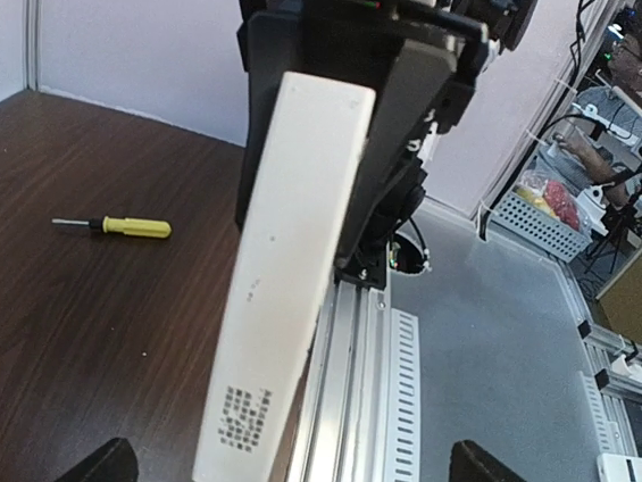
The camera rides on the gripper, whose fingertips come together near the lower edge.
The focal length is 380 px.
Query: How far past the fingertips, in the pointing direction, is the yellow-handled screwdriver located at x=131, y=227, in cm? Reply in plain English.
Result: Measured along the approach axis, the fingertips are short of the yellow-handled screwdriver located at x=131, y=227 by 34.1 centimetres.
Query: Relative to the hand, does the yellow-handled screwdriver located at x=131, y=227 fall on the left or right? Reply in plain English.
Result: Relative to the gripper, the yellow-handled screwdriver located at x=131, y=227 is on the left.
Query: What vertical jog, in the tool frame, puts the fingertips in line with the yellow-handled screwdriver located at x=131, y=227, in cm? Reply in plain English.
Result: The up/down move of the end effector in its own frame that lines it up with the yellow-handled screwdriver located at x=131, y=227 is 4.5 centimetres down.
